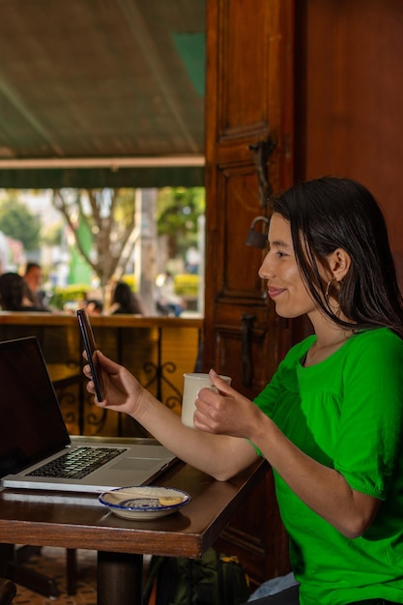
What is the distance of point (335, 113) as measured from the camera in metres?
3.64

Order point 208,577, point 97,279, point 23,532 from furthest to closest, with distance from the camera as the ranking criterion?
1. point 97,279
2. point 208,577
3. point 23,532

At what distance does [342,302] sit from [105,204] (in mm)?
13152

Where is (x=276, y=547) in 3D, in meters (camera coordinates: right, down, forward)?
(0.32, 1.05, 3.55)

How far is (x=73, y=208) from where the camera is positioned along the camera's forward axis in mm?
18781

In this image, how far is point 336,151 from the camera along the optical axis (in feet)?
12.0

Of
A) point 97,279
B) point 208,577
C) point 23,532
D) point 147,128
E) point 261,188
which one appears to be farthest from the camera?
point 97,279

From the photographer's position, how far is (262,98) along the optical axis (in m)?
3.63

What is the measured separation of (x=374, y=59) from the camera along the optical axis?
3.59 metres

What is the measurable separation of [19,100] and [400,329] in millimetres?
7229

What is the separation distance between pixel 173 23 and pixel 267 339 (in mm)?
4396

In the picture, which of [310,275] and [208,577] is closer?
[310,275]

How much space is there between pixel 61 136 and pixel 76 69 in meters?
0.91

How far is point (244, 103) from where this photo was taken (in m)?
3.74

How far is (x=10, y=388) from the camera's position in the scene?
76.6 inches

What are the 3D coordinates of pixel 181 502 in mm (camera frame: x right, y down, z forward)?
(-38, 377, 1573)

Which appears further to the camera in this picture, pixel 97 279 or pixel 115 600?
pixel 97 279

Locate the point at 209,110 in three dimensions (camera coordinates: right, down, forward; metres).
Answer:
(0.04, -0.90, 3.90)

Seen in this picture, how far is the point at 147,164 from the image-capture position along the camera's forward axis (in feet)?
27.9

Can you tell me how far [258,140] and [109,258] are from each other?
1012 cm

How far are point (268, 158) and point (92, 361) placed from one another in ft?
6.43

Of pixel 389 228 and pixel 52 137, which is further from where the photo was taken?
pixel 52 137

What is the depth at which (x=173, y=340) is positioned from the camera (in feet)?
19.1
